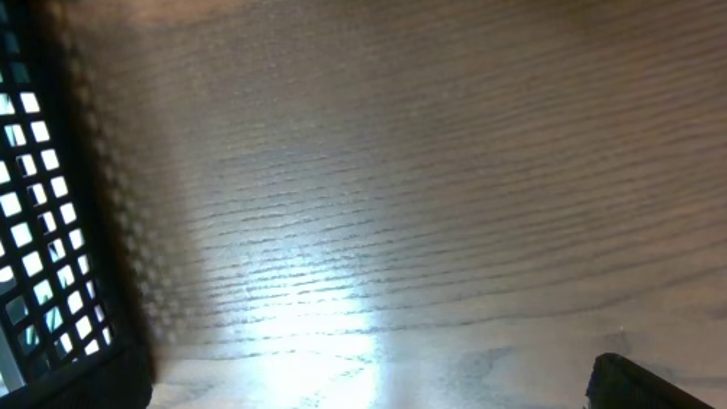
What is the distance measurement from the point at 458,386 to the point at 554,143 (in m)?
0.13

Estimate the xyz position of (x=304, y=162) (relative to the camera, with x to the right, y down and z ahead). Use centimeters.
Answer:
(-2.8, -1.9, 22.1)

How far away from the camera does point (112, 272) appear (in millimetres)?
236

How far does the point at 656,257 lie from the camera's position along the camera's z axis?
0.724 feet

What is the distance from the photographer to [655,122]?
20.5cm

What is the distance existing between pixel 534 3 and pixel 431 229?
0.11 metres

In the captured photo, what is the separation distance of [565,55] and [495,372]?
15.8cm

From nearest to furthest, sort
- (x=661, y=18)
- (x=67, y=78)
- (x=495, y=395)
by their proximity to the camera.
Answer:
1. (x=661, y=18)
2. (x=67, y=78)
3. (x=495, y=395)

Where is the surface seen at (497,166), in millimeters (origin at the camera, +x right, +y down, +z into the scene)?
(62, -17, 215)

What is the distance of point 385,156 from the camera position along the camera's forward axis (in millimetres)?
218

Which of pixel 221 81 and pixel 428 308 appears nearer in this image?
pixel 221 81

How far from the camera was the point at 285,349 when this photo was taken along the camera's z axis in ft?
0.81

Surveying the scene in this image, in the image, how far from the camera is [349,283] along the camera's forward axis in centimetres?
23.5

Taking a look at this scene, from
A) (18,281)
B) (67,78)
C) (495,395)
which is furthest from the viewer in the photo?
(495,395)

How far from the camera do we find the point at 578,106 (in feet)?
0.67

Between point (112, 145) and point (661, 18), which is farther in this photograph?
point (112, 145)

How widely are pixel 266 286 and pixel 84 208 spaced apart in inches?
3.70

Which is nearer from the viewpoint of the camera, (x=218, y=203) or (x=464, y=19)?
(x=464, y=19)

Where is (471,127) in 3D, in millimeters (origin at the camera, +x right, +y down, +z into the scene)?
(49, -34, 211)

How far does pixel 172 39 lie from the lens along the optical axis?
210 millimetres

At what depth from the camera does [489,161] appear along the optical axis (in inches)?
8.45

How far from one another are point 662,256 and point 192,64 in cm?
23.6

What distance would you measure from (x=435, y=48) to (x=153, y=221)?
0.16 metres
